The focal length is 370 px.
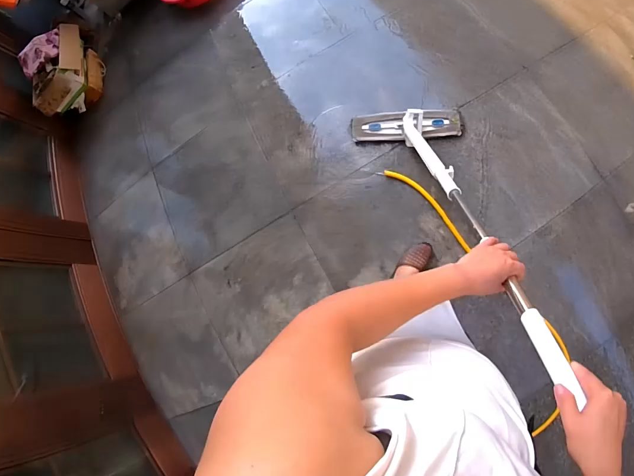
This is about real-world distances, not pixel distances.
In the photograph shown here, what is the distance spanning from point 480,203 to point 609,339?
83.1 cm

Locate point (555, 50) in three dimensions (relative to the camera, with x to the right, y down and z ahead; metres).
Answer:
(1.076, -0.825, 1.232)

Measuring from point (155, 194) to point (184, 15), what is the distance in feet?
3.553

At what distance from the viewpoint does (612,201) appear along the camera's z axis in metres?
1.148

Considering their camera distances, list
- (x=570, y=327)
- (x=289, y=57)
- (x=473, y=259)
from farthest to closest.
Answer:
(x=289, y=57), (x=570, y=327), (x=473, y=259)

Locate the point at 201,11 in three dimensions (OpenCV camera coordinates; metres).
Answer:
(-0.721, -1.263, 1.748)

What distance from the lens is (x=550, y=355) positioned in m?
0.384

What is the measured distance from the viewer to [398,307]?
449 mm

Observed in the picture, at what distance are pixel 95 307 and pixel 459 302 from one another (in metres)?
1.729

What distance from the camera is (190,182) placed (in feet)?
5.564

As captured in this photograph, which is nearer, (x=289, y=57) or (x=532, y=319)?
(x=532, y=319)

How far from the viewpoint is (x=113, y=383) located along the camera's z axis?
4.825 ft

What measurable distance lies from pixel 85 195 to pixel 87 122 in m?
0.464

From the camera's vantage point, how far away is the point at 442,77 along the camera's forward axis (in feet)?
4.503

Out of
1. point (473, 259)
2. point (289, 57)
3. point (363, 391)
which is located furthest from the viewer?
point (289, 57)

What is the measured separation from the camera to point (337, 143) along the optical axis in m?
1.489

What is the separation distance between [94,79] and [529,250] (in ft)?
8.537

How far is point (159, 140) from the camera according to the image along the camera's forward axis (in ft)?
5.772

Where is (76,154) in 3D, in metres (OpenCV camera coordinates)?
(-1.557, -0.444, 1.922)

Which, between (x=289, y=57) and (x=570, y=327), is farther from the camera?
(x=289, y=57)

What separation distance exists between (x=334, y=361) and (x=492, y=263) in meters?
0.317

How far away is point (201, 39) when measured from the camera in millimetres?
1749

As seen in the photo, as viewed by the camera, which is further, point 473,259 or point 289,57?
point 289,57
